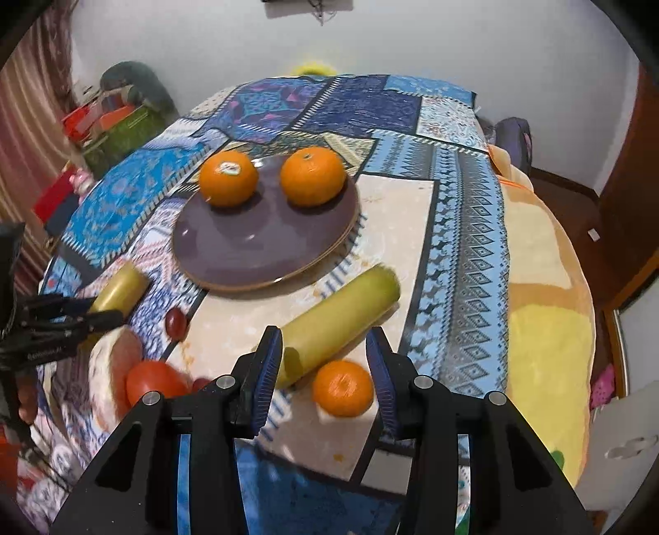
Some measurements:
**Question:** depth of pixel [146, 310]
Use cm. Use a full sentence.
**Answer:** From the lens, pixel [146, 310] is about 19.9 cm away.

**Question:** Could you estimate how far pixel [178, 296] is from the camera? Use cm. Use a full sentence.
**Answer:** The depth at pixel [178, 296] is 20.4 cm.

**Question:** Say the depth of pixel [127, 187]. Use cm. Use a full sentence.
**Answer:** Pixel [127, 187] sits 30.0 cm from the camera.

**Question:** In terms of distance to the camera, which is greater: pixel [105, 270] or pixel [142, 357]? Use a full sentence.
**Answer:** Measured from the camera, the farther of pixel [105, 270] and pixel [142, 357] is pixel [105, 270].

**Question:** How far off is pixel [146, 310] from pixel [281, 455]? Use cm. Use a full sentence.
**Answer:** As the crow flies, pixel [281, 455] to pixel [146, 310] is 17.6 cm.

